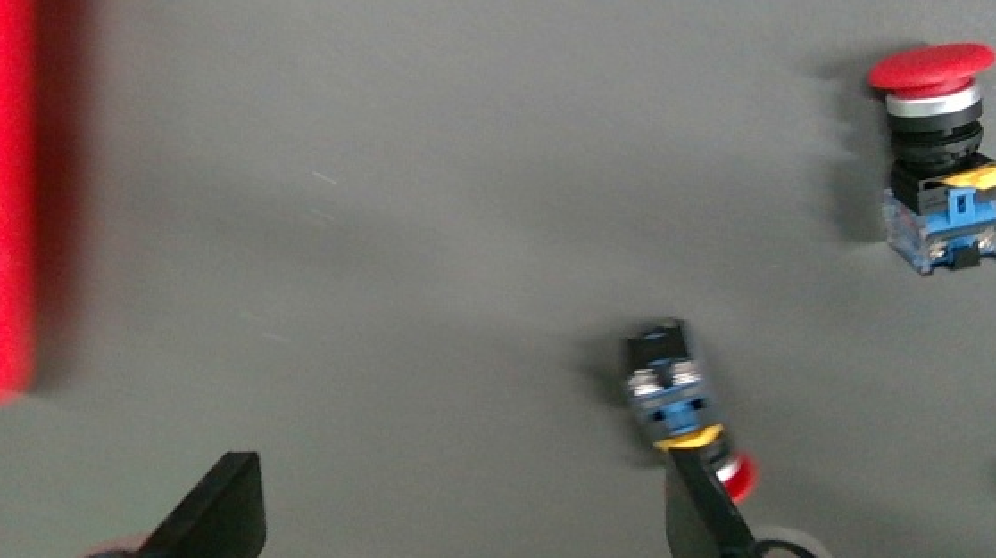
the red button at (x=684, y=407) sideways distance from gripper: right 8.2 cm
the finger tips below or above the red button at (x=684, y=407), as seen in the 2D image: below
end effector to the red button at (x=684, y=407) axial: 11.9 cm
